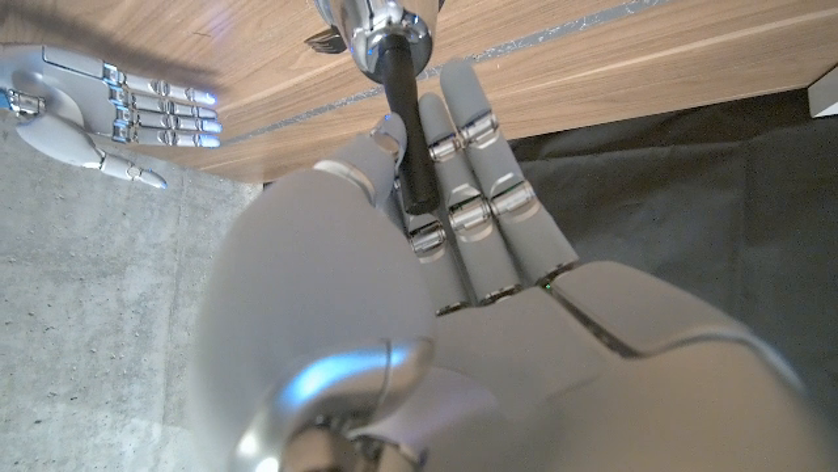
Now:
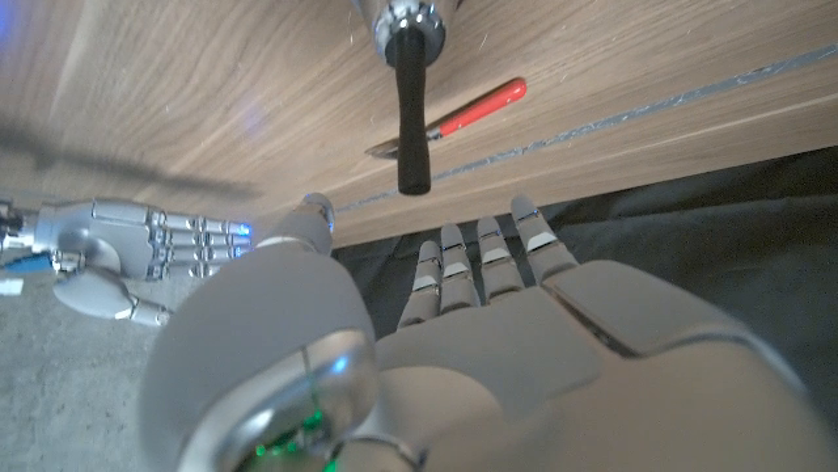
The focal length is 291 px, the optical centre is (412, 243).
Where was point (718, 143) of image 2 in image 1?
[622, 85]
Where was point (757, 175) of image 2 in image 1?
[655, 126]
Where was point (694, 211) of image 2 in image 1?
[604, 155]
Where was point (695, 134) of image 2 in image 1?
[602, 70]
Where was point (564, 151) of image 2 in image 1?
[494, 73]
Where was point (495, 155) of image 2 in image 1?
[432, 68]
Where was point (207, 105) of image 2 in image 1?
out of view
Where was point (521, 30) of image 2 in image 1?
out of view
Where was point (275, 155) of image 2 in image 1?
[211, 30]
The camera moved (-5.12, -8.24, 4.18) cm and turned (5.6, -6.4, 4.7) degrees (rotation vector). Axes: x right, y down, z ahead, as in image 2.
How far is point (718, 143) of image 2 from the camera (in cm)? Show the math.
Match in image 1: (622, 85)
Lens distortion: small, but non-square pixels can throw off triangulation
Depth by eye ~ 37.6 cm
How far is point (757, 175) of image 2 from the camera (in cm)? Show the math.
Match in image 1: (655, 126)
Lens distortion: small, but non-square pixels can throw off triangulation
Depth by eye ~ 43.7 cm
